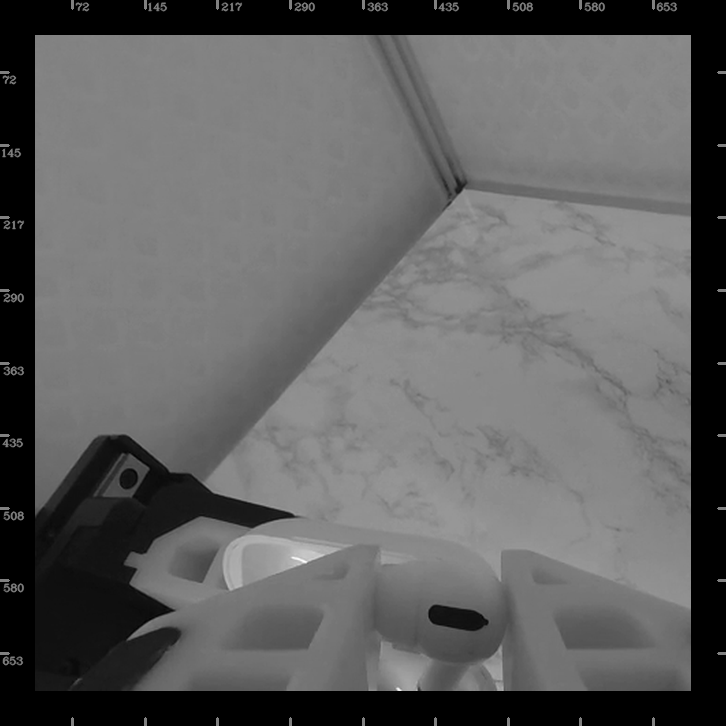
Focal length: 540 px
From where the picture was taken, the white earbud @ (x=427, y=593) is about 7.8 cm away.
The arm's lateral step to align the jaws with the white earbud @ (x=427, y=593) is 0.2 cm to the left.
